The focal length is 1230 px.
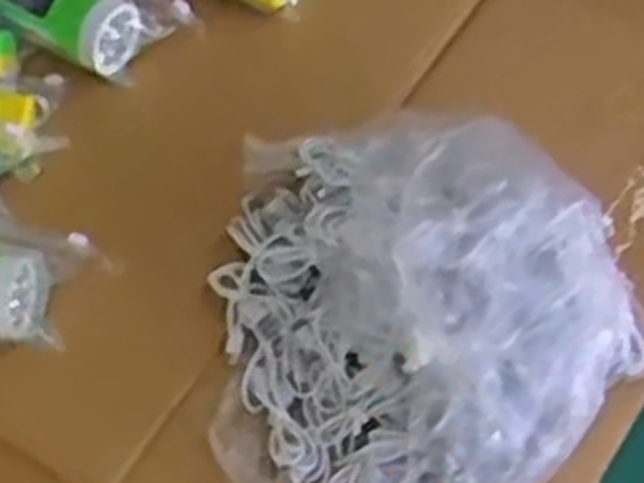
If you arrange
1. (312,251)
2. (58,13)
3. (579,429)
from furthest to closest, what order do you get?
1. (58,13)
2. (312,251)
3. (579,429)

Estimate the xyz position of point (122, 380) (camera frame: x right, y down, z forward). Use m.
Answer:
(-0.128, 0.090, 0.790)

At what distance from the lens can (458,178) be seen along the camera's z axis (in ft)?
2.595

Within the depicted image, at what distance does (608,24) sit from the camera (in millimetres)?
927

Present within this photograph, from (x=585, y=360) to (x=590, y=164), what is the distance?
25.7 cm

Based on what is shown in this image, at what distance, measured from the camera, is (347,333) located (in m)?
0.765

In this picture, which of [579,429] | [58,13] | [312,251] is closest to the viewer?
[579,429]

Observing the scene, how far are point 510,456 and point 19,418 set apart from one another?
31.0cm

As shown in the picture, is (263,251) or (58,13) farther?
(58,13)

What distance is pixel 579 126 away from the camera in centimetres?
96.0

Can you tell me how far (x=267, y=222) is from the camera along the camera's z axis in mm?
852

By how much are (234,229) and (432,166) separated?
14.4 centimetres

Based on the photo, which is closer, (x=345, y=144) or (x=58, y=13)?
(x=345, y=144)

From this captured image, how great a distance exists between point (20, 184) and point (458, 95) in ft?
1.199

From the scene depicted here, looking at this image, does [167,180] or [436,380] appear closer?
[436,380]

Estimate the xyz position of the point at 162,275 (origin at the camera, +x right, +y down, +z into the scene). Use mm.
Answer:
(-106, 23, 819)

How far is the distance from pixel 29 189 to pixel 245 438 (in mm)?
233

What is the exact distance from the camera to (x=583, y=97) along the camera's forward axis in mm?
942

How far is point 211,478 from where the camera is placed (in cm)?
76.8

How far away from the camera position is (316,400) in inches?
30.72

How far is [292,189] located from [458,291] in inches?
6.22

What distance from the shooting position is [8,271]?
0.793 meters

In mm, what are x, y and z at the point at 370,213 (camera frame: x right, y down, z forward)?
(31, -17, 780)
